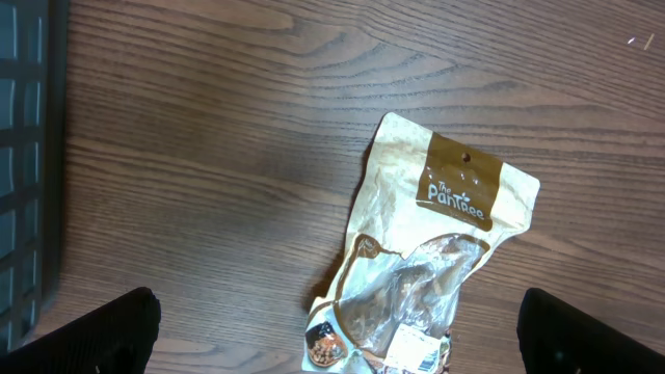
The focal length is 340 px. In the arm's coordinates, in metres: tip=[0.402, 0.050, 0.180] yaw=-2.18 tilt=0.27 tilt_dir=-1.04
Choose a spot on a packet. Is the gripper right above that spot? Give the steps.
Packet: at (447, 201)
Going straight down, the gripper lands at: (306, 181)
Gap right in the image ≈ 0.110 m
Gap up in the image ≈ -0.012 m
Image right, in the arm's axes = (cos(yaw), sin(yaw)) = (cos(-2.18), sin(-2.18)) = (-0.572, -0.820)
Image up, in the arm's axes = (-sin(yaw), cos(yaw)) = (0.820, -0.572)
Move = gap right * image right + gap up * image up = 0.110 * (-0.572, -0.820) + (-0.012) * (0.820, -0.572) = (-0.073, -0.083) m
New position = tip + move = (0.402, 0.050) + (-0.073, -0.083) = (0.329, -0.033) m
Distance to move = sqrt((-0.073)^2 + (-0.083)^2) = 0.111 m
Lined up (within 0.02 m)? 0.111 >= 0.02, so no
